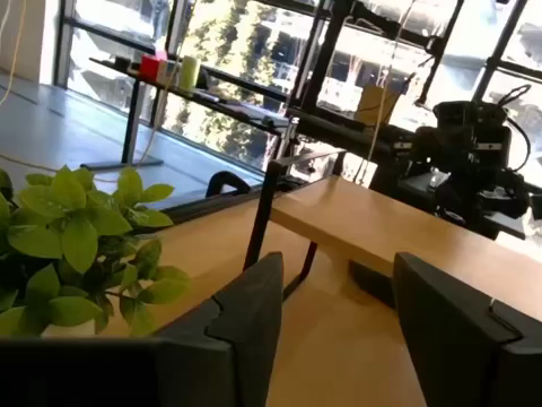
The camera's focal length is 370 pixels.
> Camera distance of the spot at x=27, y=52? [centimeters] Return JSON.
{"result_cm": 435.6}
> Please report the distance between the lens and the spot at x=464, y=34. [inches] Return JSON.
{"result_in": 99.1}
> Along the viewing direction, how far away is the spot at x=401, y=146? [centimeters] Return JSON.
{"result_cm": 61.4}
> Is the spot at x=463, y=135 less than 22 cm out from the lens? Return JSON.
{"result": false}
